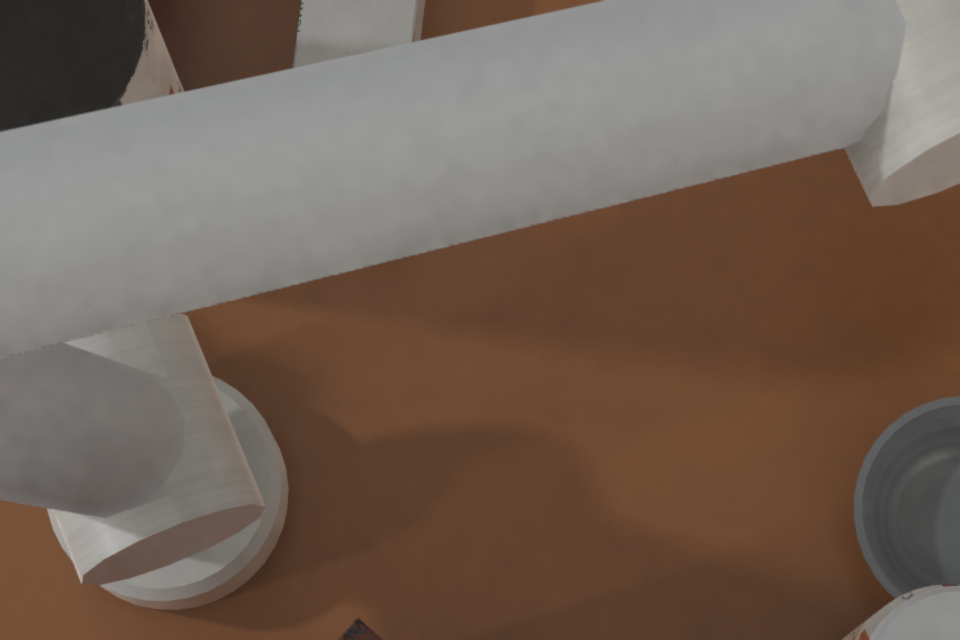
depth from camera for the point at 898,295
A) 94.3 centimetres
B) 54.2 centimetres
A

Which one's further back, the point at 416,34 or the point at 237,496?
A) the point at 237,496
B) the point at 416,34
B

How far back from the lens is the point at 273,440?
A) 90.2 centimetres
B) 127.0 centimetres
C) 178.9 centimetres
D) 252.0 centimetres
A

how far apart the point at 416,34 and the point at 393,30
1.6 centimetres

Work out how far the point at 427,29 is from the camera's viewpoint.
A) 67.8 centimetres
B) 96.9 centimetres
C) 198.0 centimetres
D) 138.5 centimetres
B

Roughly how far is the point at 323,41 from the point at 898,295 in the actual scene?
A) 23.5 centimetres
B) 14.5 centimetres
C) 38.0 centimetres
A

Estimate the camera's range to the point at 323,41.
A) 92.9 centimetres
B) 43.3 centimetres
A

